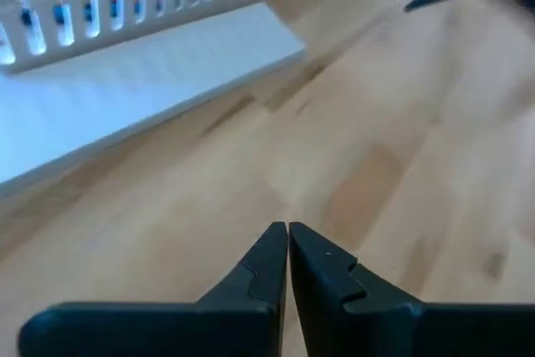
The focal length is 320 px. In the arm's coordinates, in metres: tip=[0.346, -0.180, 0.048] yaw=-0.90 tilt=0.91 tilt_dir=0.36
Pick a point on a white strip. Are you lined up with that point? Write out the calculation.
White strip: at (22, 124)
Spot straight below the gripper: (235, 272)
Offset right in the picture ≈ -0.107 m
Offset up in the picture ≈ 0.061 m
Picture right, in the arm's axes = (cos(yaw), sin(yaw)) = (cos(-0.90), sin(-0.90)) = (0.622, -0.783)
Picture up, in the arm's axes = (-sin(yaw), cos(yaw)) = (0.783, 0.622)
Move = offset right * picture right + offset up * picture up = -0.107 * (0.622, -0.783) + 0.061 * (0.783, 0.622) = (-0.019, 0.122) m
Target = tip + move = (0.346, -0.180) + (-0.019, 0.122) = (0.327, -0.058) m
Distance to move = sqrt((-0.019)^2 + 0.122^2) = 0.123 m
Lined up (within 0.02 m)? 0.123 >= 0.02, so no
